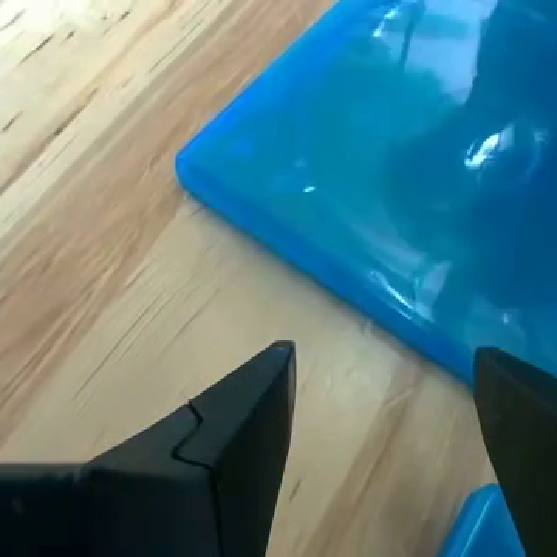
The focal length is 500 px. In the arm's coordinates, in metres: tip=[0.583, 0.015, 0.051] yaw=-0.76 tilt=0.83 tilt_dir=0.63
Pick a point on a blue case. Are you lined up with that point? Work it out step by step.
Blue case: pixel (444, 155)
Going straight down, the gripper lands at: (371, 398)
Error right in the image ≈ 0.024 m
Error up in the image ≈ 0.076 m
Image right, in the arm's axes = (cos(yaw), sin(yaw)) = (cos(-0.76), sin(-0.76)) = (0.725, -0.689)
Image up, in the arm's axes = (-sin(yaw), cos(yaw)) = (0.689, 0.725)
Move = error right × image right + error up × image up = 0.024 × (0.725, -0.689) + 0.076 × (0.689, 0.725) = (0.070, 0.039) m
New position = tip + move = (0.583, 0.015) + (0.070, 0.039) = (0.653, 0.054) m
Length of the move = √(0.070² + 0.039²) = 0.080 m
Lined up (within 0.02 m)? 0.080 ≥ 0.02, so no
